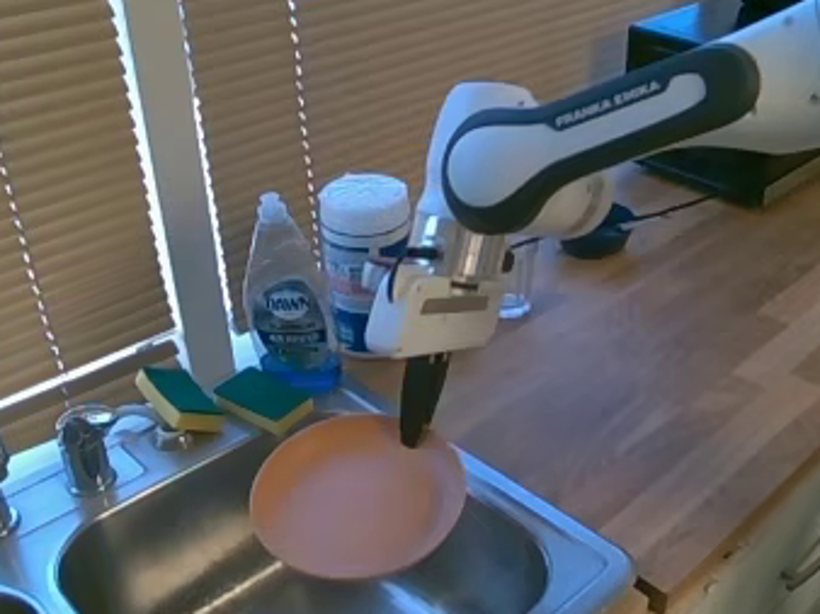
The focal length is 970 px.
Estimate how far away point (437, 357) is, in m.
0.936
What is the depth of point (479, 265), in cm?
89.6
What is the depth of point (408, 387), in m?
0.937
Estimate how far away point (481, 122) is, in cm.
77.8
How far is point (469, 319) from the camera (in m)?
0.958
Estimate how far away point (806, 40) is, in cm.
70.0
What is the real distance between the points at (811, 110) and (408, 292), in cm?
35.4
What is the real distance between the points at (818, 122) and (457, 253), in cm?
32.7
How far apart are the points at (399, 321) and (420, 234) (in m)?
0.097
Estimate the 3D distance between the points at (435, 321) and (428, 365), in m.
0.050
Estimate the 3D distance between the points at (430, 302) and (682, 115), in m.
0.292
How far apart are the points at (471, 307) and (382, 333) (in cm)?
13.7
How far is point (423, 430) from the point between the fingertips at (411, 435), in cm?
1.4
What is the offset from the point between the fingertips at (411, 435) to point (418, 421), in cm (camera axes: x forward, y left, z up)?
-1.7, -0.8, 1.7
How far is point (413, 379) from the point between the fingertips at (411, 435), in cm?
6.2
